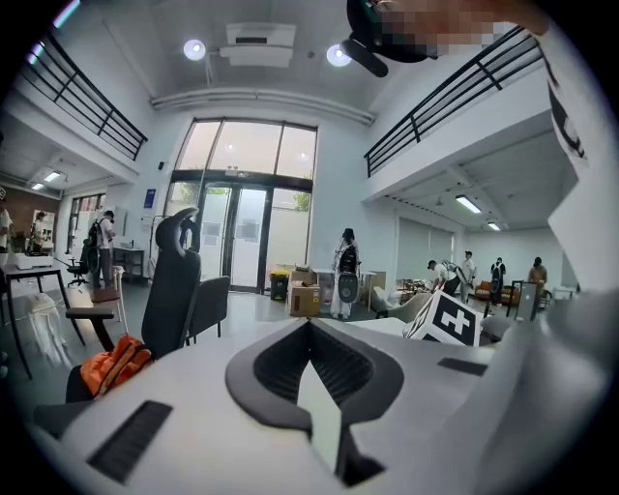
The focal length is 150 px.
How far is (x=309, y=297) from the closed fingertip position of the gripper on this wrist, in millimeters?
2374

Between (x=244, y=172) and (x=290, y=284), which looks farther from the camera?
(x=244, y=172)

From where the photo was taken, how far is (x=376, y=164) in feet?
10.337

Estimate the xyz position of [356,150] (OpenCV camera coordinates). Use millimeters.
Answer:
(1292, -2623, 3405)

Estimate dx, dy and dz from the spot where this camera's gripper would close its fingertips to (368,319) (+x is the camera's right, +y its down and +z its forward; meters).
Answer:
(1.029, 1.192, 2.183)

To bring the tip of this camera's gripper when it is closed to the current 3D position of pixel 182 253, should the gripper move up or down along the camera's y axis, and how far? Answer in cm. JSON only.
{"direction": "up", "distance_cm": 3.7}

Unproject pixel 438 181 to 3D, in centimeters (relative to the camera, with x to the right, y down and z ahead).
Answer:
(256.2, -131.3, 217.0)

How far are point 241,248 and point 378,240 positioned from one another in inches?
129.98

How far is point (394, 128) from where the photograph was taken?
228.7cm

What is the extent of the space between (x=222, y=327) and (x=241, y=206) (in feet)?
8.212

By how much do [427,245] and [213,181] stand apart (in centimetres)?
631.5

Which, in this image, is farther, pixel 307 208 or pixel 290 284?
pixel 307 208

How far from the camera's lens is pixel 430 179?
86.36 inches

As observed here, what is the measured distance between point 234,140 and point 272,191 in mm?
1809

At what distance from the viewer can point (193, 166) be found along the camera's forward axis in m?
2.798

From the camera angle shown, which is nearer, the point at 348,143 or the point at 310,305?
the point at 310,305

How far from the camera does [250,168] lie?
3.141 m

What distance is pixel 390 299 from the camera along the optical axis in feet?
11.195

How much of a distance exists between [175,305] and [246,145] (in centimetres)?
413.6

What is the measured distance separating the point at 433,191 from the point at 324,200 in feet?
8.480

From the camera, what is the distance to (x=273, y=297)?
9.591 feet

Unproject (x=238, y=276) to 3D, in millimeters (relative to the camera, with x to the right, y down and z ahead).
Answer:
(-1573, 658, 3094)

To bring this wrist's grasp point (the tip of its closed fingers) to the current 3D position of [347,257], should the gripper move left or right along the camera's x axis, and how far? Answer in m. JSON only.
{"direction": "right", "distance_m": 0.637}

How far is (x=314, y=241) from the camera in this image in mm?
3189

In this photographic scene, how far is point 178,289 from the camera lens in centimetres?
30.0
